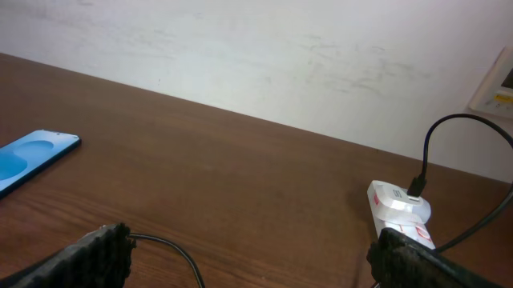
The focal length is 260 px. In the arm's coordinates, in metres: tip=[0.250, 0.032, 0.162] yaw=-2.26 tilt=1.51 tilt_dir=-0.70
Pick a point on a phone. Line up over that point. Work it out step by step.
Phone: pixel (38, 149)
Where the gripper would land: below the picture
Offset right in the picture ≈ -0.288 m
Offset up in the picture ≈ 0.252 m
Picture right, in the arm's axes = (cos(yaw), sin(yaw)) = (cos(-2.26), sin(-2.26)) = (-0.636, -0.772)
Picture up, in the arm's axes = (-sin(yaw), cos(yaw)) = (0.772, -0.636)
Move = offset right · picture right + offset up · picture up = -0.288 · (-0.636, -0.772) + 0.252 · (0.772, -0.636) = (0.378, 0.062) m
New position = tip + move = (0.250, 0.032) + (0.378, 0.062) = (0.628, 0.094) m
Distance to move = √(0.378² + 0.062²) = 0.383 m
Lined up already (within 0.02 m)? 0.383 ≥ 0.02, so no
